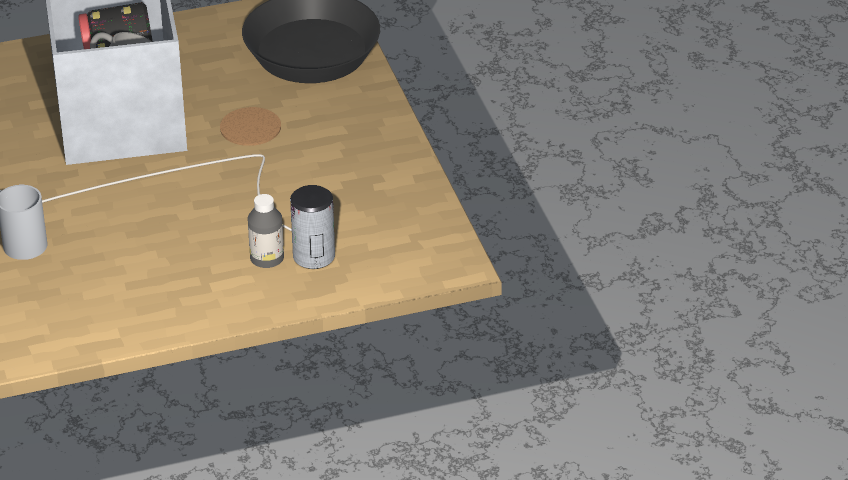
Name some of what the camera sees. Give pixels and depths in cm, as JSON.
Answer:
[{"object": "pan", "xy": [311, 38], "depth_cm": 434.7}]

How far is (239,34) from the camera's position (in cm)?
436.4

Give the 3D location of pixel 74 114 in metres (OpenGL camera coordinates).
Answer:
(-0.566, 0.203, -4.017)

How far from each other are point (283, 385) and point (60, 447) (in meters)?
0.468

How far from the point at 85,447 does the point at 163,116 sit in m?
1.076

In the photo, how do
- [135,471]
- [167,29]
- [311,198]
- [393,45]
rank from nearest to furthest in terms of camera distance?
[311,198] < [167,29] < [135,471] < [393,45]

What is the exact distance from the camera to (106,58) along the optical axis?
3960mm

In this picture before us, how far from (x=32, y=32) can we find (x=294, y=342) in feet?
4.314

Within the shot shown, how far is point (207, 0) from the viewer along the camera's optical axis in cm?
611.4

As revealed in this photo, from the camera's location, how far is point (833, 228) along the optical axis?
17.789ft

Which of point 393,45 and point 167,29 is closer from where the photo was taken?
point 167,29

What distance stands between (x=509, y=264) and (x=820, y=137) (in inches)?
33.49

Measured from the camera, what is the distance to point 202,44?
4.341 meters

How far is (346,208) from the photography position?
3.987 m

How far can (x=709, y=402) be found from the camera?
499.7 centimetres

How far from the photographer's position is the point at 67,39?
4275mm

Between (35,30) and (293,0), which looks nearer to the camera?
(293,0)

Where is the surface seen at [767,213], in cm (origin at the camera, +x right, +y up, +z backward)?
(75.6, 5.8, -546.3)
